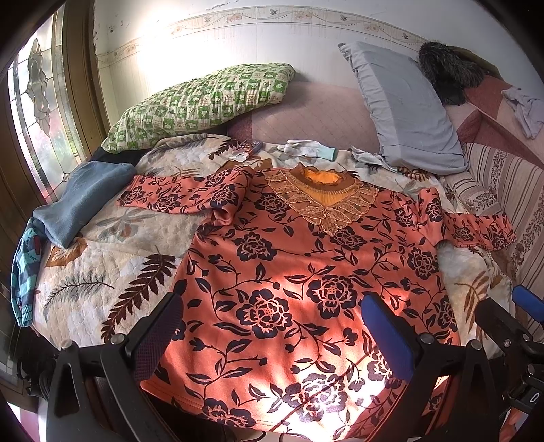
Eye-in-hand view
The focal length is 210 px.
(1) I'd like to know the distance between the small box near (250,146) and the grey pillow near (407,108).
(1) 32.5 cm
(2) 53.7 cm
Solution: (2) 53.7 cm
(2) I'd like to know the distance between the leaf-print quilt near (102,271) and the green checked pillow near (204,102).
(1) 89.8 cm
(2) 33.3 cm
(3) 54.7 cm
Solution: (3) 54.7 cm
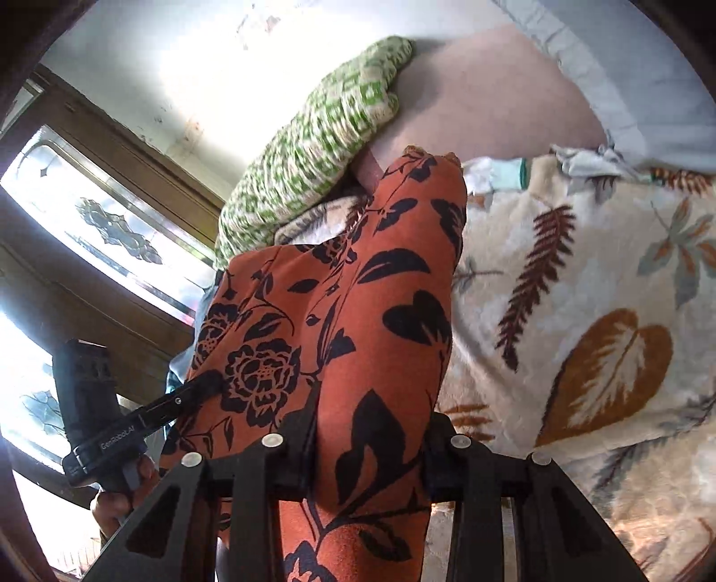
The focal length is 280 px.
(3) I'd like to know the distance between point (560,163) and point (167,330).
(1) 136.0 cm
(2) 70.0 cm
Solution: (1) 136.0 cm
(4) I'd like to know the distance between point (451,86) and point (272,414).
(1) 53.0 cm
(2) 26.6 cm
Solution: (1) 53.0 cm
